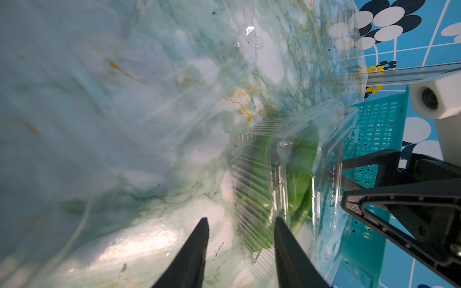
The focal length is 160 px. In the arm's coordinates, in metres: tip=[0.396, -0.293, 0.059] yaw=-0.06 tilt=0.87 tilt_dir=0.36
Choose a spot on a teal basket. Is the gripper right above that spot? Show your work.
Teal basket: pixel (383, 112)
Where the gripper would land: (197, 200)
Offset right in the image ≈ 0.361 m
Offset up in the image ≈ 0.056 m
Image right, in the arm's axes = (cos(yaw), sin(yaw)) = (cos(-0.06), sin(-0.06)) = (0.998, -0.060)
Image up, in the arm's axes = (-sin(yaw), cos(yaw)) = (0.060, 0.998)
Move = offset right × image right + offset up × image up = 0.361 × (0.998, -0.060) + 0.056 × (0.060, 0.998) = (0.364, 0.034) m
Goal = tip + move = (0.396, -0.293) + (0.364, 0.034) = (0.760, -0.259) m
Length of the move = √(0.364² + 0.034²) = 0.366 m
Lined up (within 0.02 m)? 0.366 ≥ 0.02, so no
